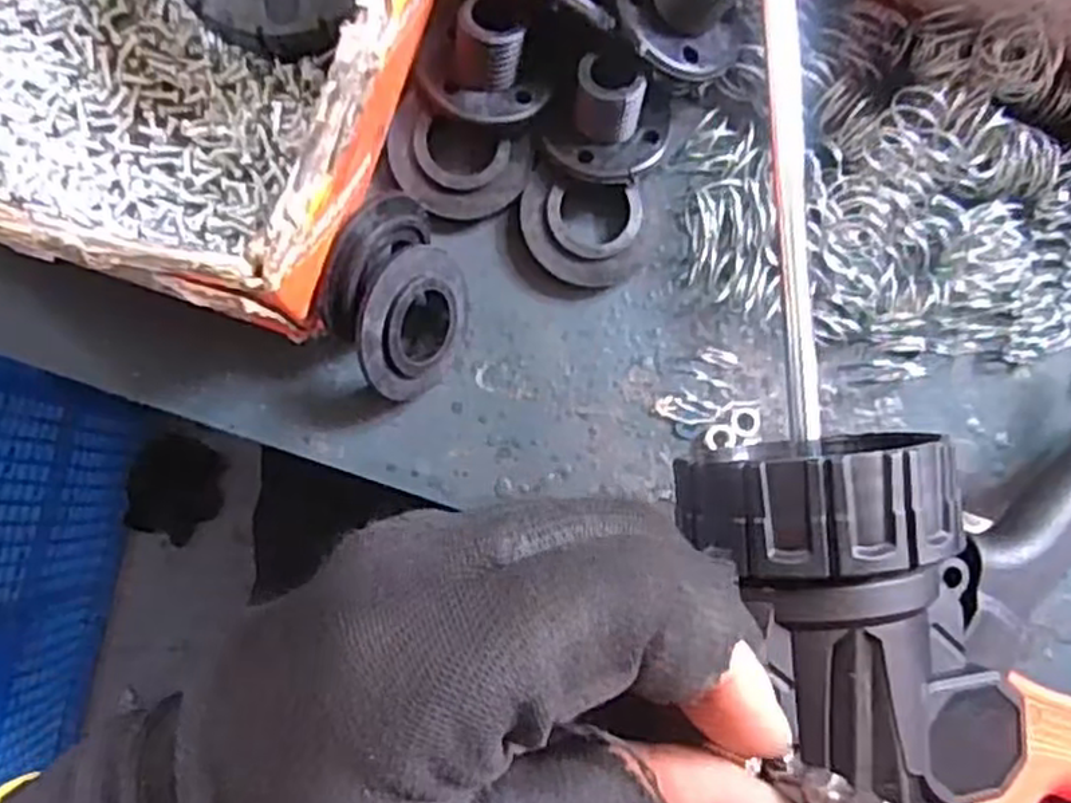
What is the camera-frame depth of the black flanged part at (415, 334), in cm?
27.3
